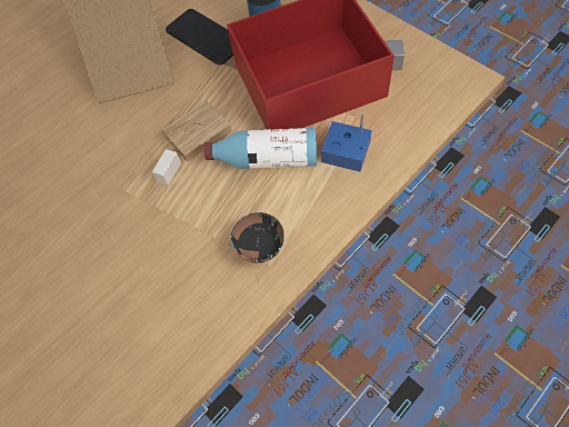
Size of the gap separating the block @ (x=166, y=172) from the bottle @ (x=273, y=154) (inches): 1.9
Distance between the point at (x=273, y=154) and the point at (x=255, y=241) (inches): 5.6
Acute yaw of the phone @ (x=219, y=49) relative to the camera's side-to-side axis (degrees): 41
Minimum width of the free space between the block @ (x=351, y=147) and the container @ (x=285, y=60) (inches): 1.2
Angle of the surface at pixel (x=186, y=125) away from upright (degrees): 83
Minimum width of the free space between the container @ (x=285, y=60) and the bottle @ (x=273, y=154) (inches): 0.4
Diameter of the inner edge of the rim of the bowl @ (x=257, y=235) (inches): 3.1
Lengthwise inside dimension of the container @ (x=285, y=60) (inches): 8.5
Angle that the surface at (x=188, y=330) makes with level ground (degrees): 0
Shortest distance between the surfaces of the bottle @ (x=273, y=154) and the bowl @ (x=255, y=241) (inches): 3.5
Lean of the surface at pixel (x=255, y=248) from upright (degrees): 90
